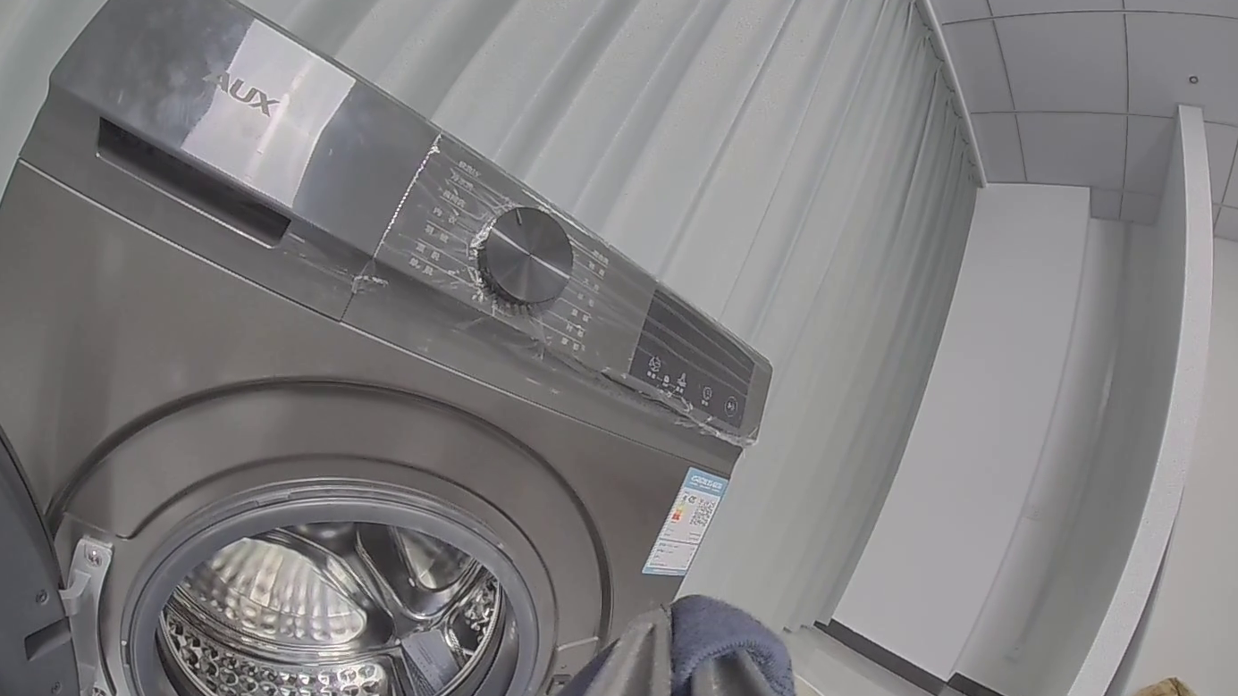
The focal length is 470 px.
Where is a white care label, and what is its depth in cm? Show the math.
Position in the image: (703, 490)
Edge pixels: (662, 575), (709, 473)
Size in pixels = sqrt((709 - 662)^2 + (575 - 473)^2) = 112 px
Physical size: about 11.2 cm
Distance from the camera = focal length * physical size / size in pixels = 470 * 11.2 / 112 = 47.0 cm
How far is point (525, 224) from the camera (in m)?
0.268
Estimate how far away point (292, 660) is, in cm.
40.7
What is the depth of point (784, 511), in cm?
164.2
